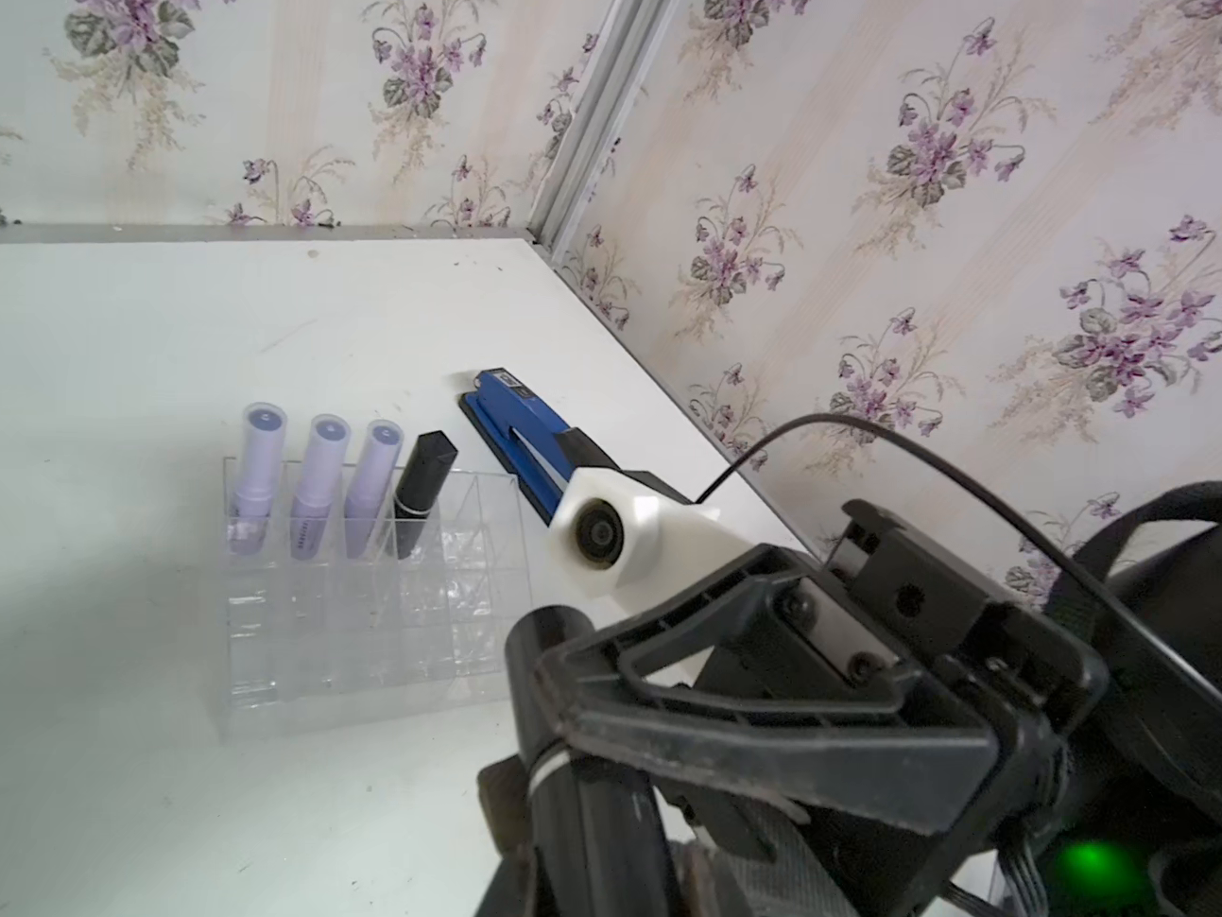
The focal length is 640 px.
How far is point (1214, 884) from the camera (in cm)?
17.3
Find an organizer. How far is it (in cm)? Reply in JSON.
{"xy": [369, 636], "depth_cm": 34.5}
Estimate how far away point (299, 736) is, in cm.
30.1
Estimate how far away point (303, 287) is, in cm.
48.7
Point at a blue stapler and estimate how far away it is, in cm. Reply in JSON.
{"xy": [539, 447], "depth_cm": 46.1}
